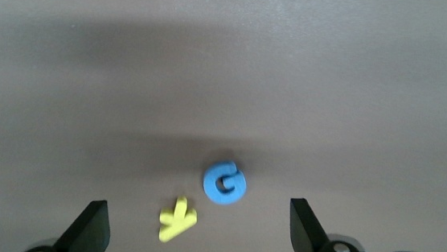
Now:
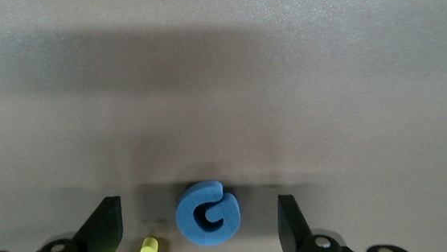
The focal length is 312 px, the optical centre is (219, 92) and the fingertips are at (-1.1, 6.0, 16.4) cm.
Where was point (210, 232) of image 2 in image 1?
[225, 195]
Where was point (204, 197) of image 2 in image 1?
[223, 172]
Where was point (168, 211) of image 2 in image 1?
[194, 178]
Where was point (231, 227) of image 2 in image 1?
[240, 192]
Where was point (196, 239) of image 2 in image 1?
[216, 199]
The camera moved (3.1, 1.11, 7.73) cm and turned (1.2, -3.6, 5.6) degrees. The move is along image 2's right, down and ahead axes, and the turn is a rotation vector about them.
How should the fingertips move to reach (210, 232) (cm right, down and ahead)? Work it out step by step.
In image 1: (225, 195)
Lens distortion: small
With the camera's turn undone = (225, 195) rotated by (-1.2, 3.6, -5.6) degrees = (255, 201)
Shift in x = 255 - 210 = 45 px
Pixels from centre = 255 - 219 = 36 px
Depth = (focal length * move right - pixels from centre * move ahead) / shift = (312 * 3.1 - 36 * 7.73) / 45 = (967.2 - 278.28) / 45 = 688.92 / 45 = 15.3 cm
Right of the camera = (x - centre x) * depth / focal length = (210 - 219) * 15.3 / 312 = -0.4 cm
Down from the camera = (y - centre y) * depth / focal length = (232 - 92) * 15.3 / 312 = 6.9 cm
From the fingertips = (right, down, depth) - fingertips = (-0.4, 6.9, 15.3) - (-1.1, 6.0, 16.4) = (0.7, 0.9, -1.1) cm
Is that point where the fingertips would close? yes
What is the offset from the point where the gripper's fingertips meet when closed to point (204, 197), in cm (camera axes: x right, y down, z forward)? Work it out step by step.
In image 1: (223, 172)
Lens distortion: small
With the camera's turn undone = (223, 172) rotated by (-1.2, 3.6, -5.6) degrees = (251, 178)
Shift in x = 251 - 204 = 47 px
Pixels from centre = 251 - 219 = 32 px
Depth = (focal length * move right - pixels from centre * move ahead) / shift = (312 * 3.1 - 32 * 7.73) / 47 = (967.2 - 247.36) / 47 = 719.84 / 47 = 15.3 cm
Right of the camera = (x - centre x) * depth / focal length = (204 - 219) * 15.3 / 312 = -0.7 cm
Down from the camera = (y - centre y) * depth / focal length = (197 - 92) * 15.3 / 312 = 5.1 cm
From the fingertips = (right, down, depth) - fingertips = (-0.7, 5.1, 15.3) - (-1.1, 6.0, 16.4) = (0.4, -0.9, -1.1) cm
Is that point where the fingertips would close? yes
